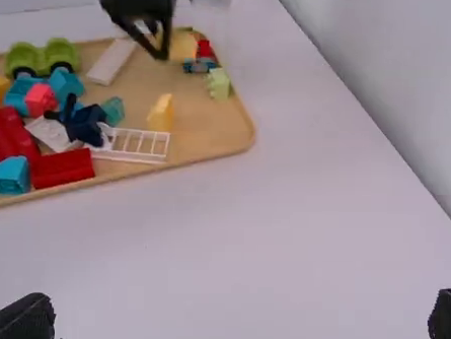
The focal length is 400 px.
### Scanning the picture left to right like English text, which would you reach first, the turquoise angled block at (8, 178) or the pale yellow block at (161, 115)?
the turquoise angled block

### If motion from the pale yellow block at (161, 115)'s position to the turquoise angled block at (8, 178)'s position continued one more equal step, would it end up to the left or right of the turquoise angled block at (8, 178)?
left

